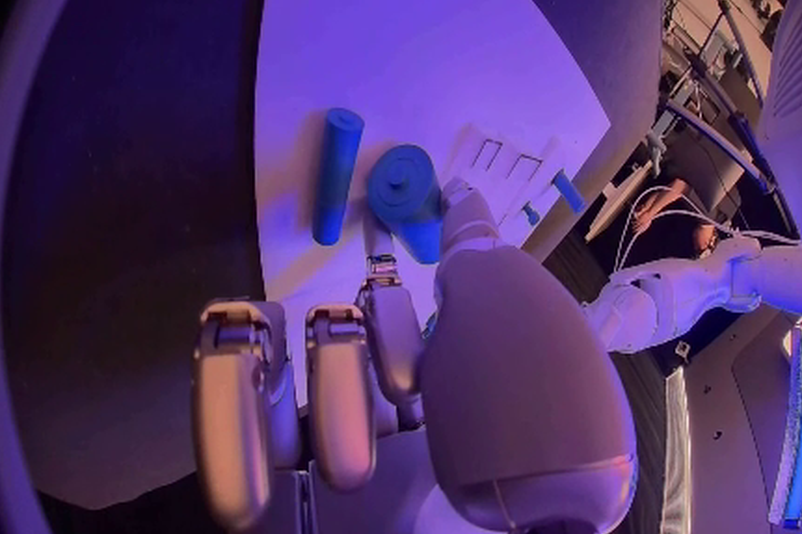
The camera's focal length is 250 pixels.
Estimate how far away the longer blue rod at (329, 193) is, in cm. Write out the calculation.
Physical size ≈ 4.9 cm
Edges: (319, 242), (347, 111)
Size in the image = √((347 - 319)² + (242 - 111)²) = 134 px
Depth = focal length · physical size / size in the image = 250 · 4.9 / 134 = 9.1 cm
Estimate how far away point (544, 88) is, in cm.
14.3
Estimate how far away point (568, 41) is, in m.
0.122
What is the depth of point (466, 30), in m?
0.086
